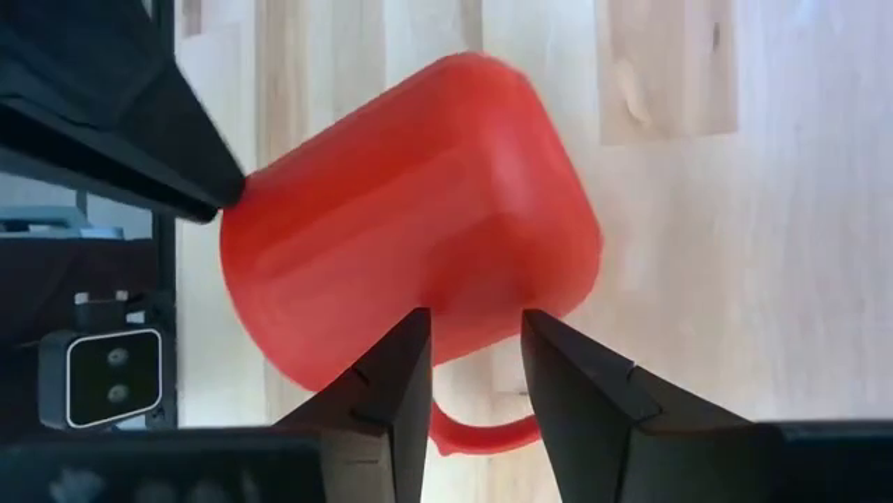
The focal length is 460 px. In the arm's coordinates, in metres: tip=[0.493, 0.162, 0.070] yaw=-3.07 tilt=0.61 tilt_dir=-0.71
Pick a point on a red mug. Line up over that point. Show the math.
Red mug: pixel (420, 210)
Going straight down, the gripper lands at: (492, 328)
Error right in the image ≈ -0.011 m
Error up in the image ≈ 0.027 m
Image right, in the arm's axes = (cos(yaw), sin(yaw)) = (cos(-3.07), sin(-3.07)) = (-0.997, -0.072)
Image up, in the arm's axes = (-sin(yaw), cos(yaw)) = (0.072, -0.997)
Move = error right · image right + error up · image up = -0.011 · (-0.997, -0.072) + 0.027 · (0.072, -0.997) = (0.013, -0.026) m
Goal = tip + move = (0.493, 0.162) + (0.013, -0.026) = (0.506, 0.136) m
Length of the move = √(0.013² + (-0.026)²) = 0.029 m
Lined up before the move (within 0.02 m)? 0.029 ≥ 0.02, so no
